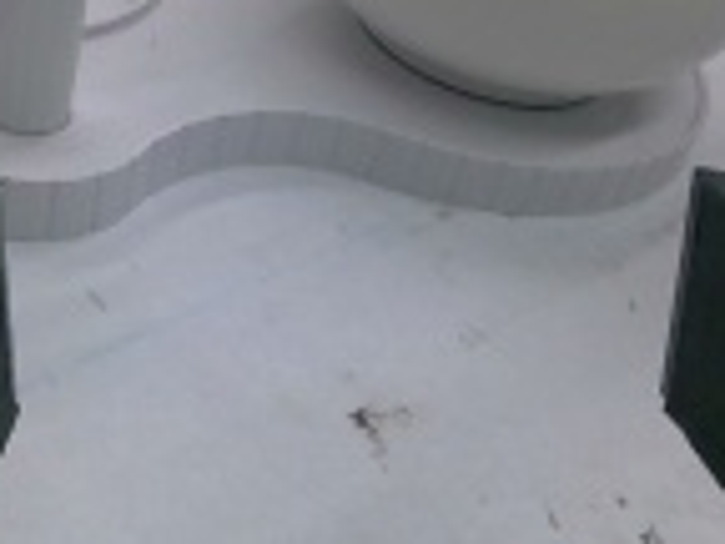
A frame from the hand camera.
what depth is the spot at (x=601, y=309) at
26.4 cm
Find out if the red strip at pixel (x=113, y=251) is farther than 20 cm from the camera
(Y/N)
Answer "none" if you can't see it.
none
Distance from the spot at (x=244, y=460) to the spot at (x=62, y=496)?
3.4 cm
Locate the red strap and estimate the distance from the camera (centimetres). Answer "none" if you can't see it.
none
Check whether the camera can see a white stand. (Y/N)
Y
